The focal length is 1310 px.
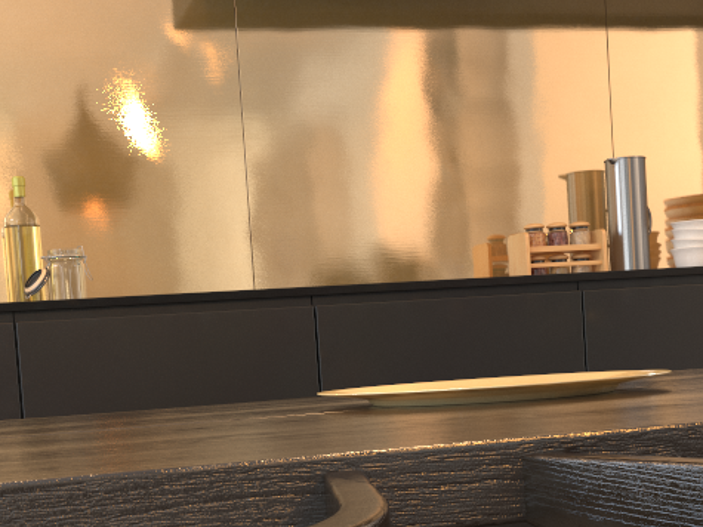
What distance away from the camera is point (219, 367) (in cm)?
275

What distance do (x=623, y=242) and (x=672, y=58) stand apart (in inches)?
24.3

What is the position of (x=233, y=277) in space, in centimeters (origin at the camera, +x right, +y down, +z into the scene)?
(-31, 4, 349)

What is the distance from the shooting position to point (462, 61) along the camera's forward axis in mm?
3727

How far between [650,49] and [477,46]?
53 centimetres

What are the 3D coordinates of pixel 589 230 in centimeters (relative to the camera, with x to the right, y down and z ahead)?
(68, -9, 379)

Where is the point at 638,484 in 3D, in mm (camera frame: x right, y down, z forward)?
(140, 108, 633)

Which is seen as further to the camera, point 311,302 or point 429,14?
point 429,14

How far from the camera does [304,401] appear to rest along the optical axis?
1626 mm

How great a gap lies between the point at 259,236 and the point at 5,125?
0.70m

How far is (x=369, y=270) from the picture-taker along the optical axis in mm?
3600

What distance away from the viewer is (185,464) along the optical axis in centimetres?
68

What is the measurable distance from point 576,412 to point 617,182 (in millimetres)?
2792

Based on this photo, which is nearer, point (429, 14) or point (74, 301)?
point (74, 301)

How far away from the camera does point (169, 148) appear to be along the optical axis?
3475 mm

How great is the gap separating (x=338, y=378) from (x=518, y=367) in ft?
1.38

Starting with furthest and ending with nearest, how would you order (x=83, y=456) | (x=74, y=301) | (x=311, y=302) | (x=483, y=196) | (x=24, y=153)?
(x=483, y=196) > (x=24, y=153) > (x=311, y=302) > (x=74, y=301) > (x=83, y=456)

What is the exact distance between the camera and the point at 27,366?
8.66ft

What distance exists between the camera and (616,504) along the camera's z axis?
646 millimetres

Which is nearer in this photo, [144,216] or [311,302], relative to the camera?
[311,302]

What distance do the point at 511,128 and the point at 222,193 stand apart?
0.85m

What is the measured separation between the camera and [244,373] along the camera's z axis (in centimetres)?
276

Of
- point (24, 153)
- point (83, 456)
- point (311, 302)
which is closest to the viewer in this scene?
point (83, 456)
